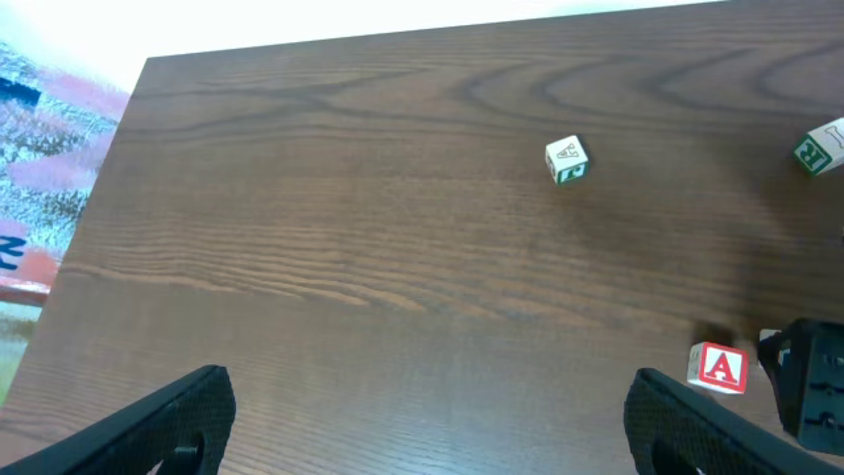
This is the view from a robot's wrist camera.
Depth estimate for the block at (716, 374), please. Report lengths in m. Number only.
=> 0.311
Depth estimate for the cube at (567, 158), please. Report lengths in m. Number only.
=> 0.397
What's the lateral misalignment of the cube at (567, 158) relative to the jaws? Report lengths in m. Number only. Use signs: + is left.
=> -0.132
hmm, the block at (716, 374)... left of my hand or right?
=> right
